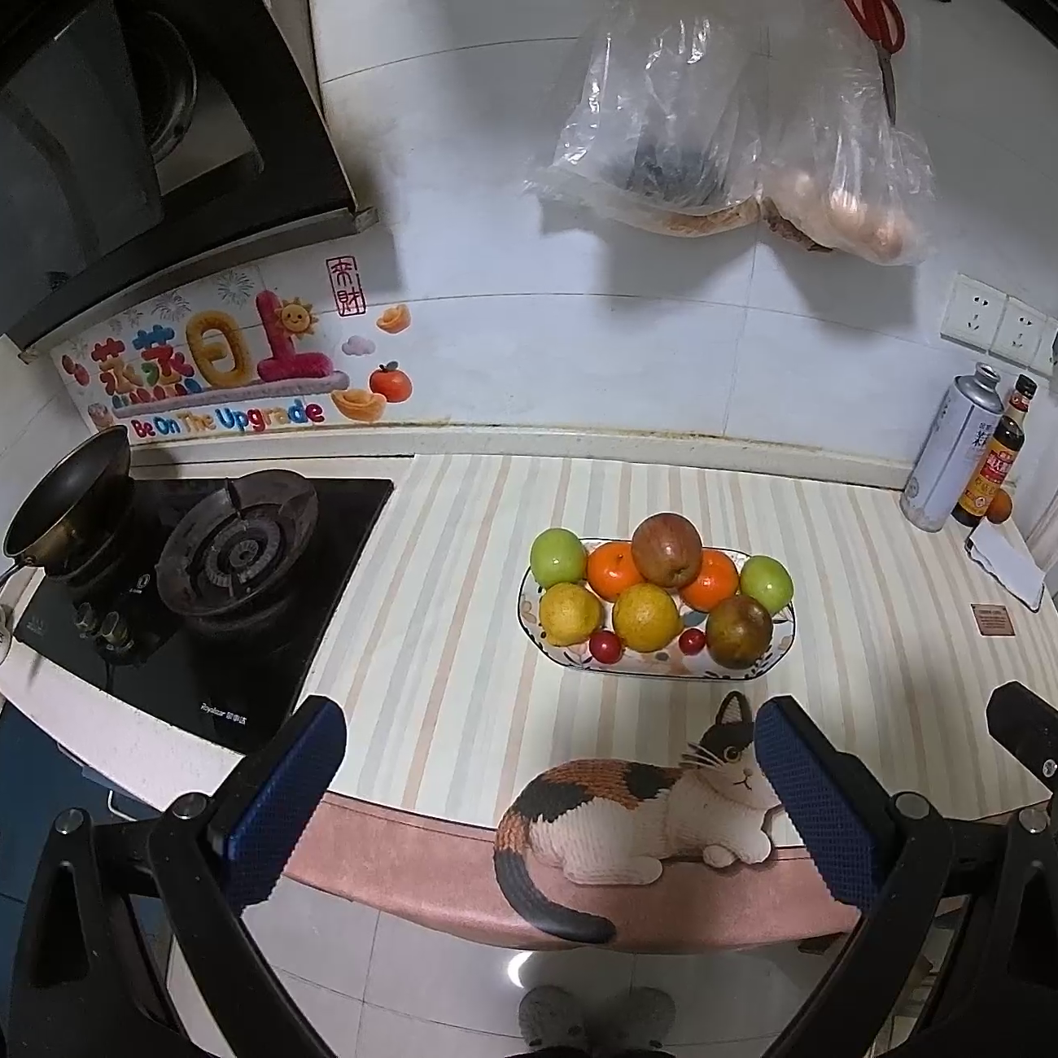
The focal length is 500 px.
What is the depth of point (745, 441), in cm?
62.4
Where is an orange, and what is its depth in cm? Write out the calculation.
Pixel: (717, 578)
Edges: (696, 610), (728, 556)
Apparent size = sqrt((728 - 696)^2 + (610 - 556)^2) = 63 px
Physical size: about 6.2 cm
Distance = focal length * physical size / apparent size = 500 * 6.2 / 63 = 49.2 cm
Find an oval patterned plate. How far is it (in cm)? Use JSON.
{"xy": [672, 662], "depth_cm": 45.5}
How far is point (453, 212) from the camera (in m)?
0.440
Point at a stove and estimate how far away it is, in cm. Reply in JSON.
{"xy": [202, 604], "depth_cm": 50.2}
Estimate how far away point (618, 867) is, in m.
0.344
